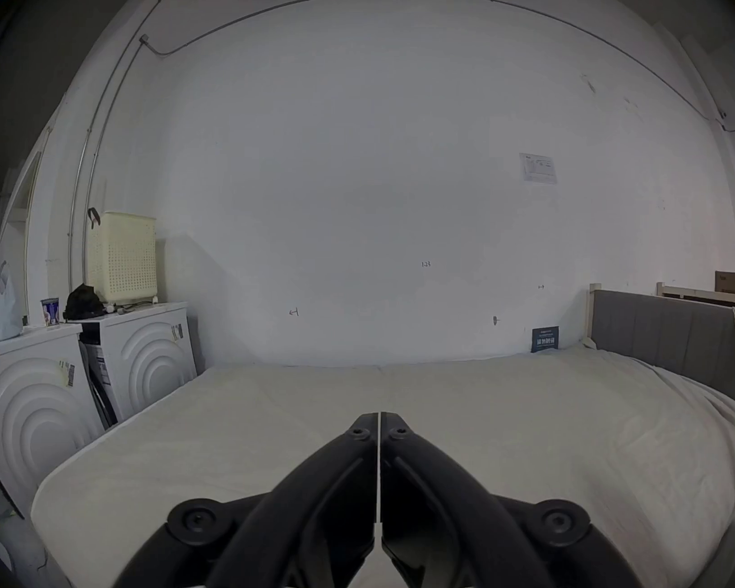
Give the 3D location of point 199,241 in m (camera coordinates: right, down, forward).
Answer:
(-0.955, -0.306, 1.251)

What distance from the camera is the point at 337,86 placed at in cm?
112.3

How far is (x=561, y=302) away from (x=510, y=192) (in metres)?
0.636

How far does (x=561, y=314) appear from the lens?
1120mm

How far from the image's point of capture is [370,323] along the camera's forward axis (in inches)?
47.18

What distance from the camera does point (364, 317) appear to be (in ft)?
3.933

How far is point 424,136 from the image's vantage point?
1.117 m

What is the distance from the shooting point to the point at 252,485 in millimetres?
399

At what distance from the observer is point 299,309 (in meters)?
1.223

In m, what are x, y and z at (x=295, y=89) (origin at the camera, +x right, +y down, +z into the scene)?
(-0.421, -1.179, 1.141)

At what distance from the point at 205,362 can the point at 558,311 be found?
6.603 feet

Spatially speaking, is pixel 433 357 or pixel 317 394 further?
pixel 433 357

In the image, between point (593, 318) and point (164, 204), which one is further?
point (164, 204)

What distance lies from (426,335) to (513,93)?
4.922 ft

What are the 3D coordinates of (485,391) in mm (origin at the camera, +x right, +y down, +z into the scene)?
(404, 334, 782)

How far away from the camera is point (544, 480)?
1.122 ft

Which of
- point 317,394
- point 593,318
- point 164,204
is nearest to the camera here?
point 317,394

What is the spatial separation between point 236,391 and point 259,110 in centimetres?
147.4

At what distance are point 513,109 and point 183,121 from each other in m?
2.087

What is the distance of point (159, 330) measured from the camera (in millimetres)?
934

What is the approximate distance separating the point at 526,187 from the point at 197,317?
193.7 cm

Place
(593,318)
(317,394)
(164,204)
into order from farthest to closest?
(164,204), (593,318), (317,394)
